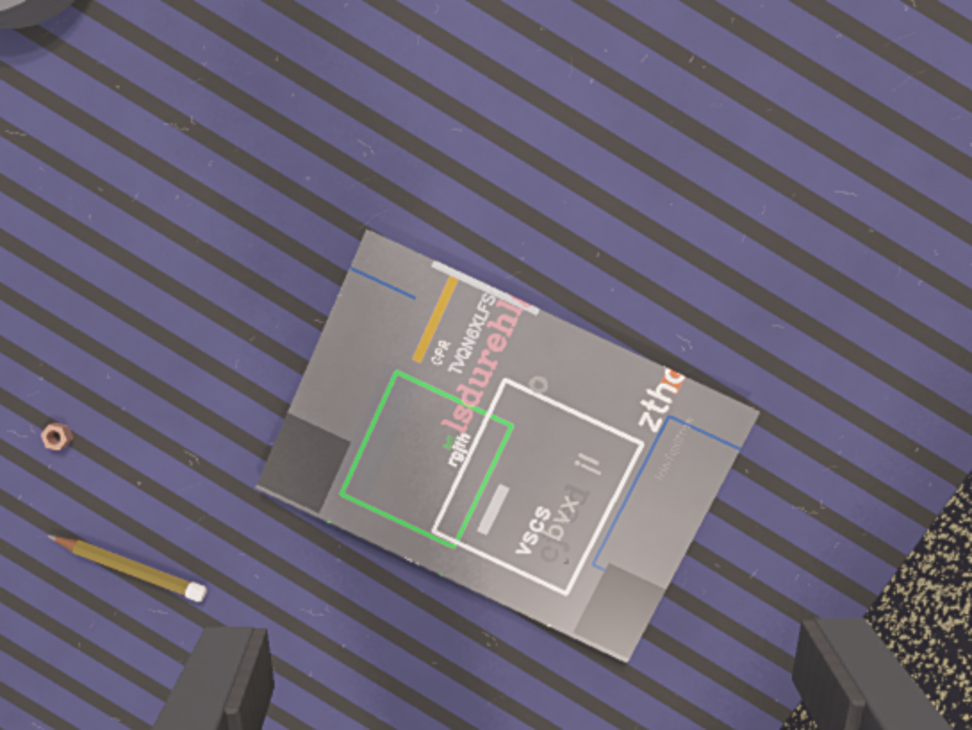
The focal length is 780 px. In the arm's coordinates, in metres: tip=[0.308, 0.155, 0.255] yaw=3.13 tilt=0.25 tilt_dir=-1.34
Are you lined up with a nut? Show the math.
Nut: pixel (50, 438)
Going straight down, the gripper lands at: (520, 400)
Gap right in the image ≈ -0.261 m
Gap up in the image ≈ -0.021 m
Image right, in the arm's axes = (cos(yaw), sin(yaw)) = (cos(3.13), sin(3.13)) = (-1.000, 0.012)
Image up, in the arm's axes = (-sin(yaw), cos(yaw)) = (-0.012, -1.000)
Move = gap right × image right + gap up × image up = -0.261 × (-1.000, 0.012) + (-0.021) × (-0.012, -1.000) = (0.261, 0.018) m
Target = tip + move = (0.308, 0.155) + (0.261, 0.018) = (0.569, 0.173) m
Length of the move = √(0.261² + 0.018²) = 0.262 m
Lined up (within 0.02 m)? 0.262 ≥ 0.02, so no
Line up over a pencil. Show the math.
Pencil: pixel (132, 568)
Going straight down, the gripper lands at: (520, 400)
Gap right in the image ≈ -0.216 m
Gap up in the image ≈ -0.094 m
Image right, in the arm's axes = (cos(yaw), sin(yaw)) = (cos(3.13), sin(3.13)) = (-1.000, 0.012)
Image up, in the arm's axes = (-sin(yaw), cos(yaw)) = (-0.012, -1.000)
Move = gap right × image right + gap up × image up = -0.216 × (-1.000, 0.012) + (-0.094) × (-0.012, -1.000) = (0.217, 0.091) m
Target = tip + move = (0.308, 0.155) + (0.217, 0.091) = (0.525, 0.246) m
Length of the move = √(0.217² + 0.091²) = 0.235 m
Lined up before moving (within 0.02 m)? 0.235 ≥ 0.02, so no
